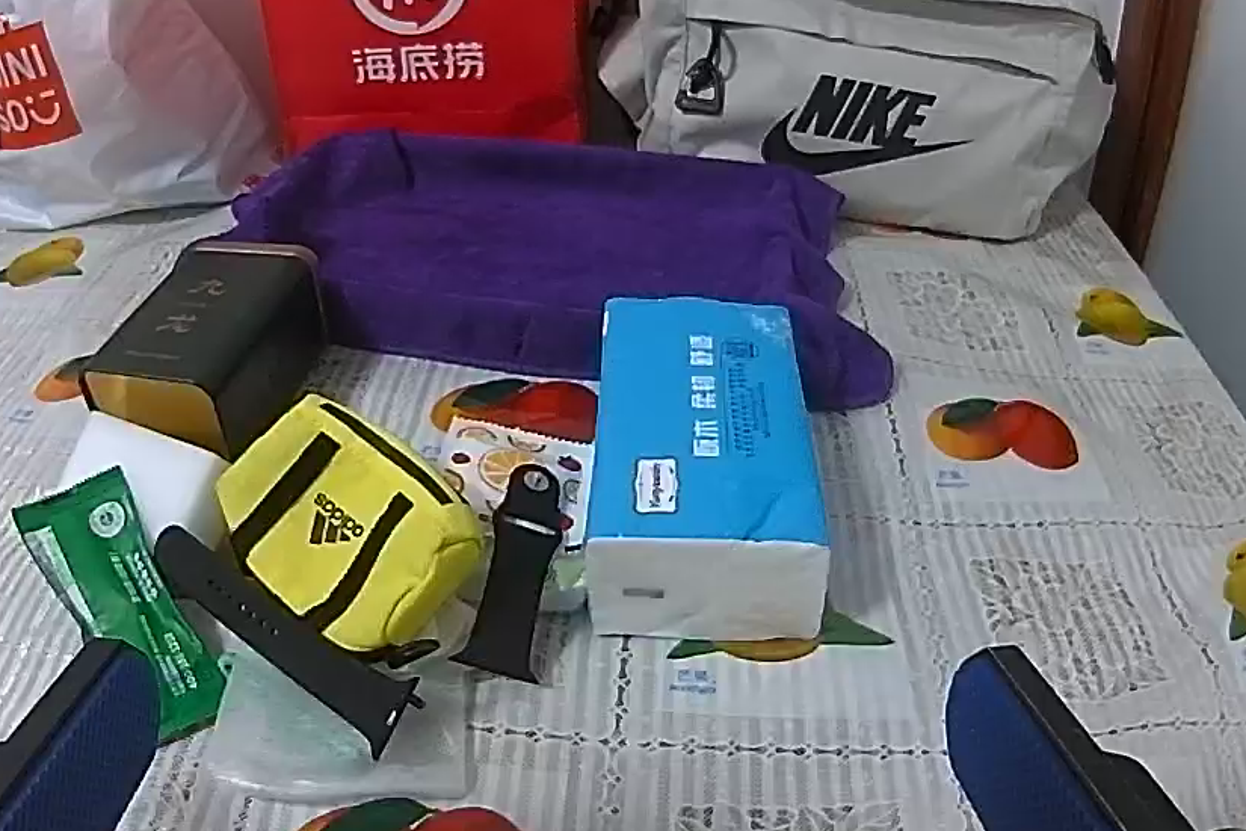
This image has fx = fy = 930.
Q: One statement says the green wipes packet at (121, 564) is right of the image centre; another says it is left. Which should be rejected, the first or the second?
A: The first.
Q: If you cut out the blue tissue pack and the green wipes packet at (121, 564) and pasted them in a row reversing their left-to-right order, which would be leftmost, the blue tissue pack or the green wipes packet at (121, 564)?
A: The blue tissue pack.
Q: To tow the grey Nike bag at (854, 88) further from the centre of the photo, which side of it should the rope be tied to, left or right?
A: Right.
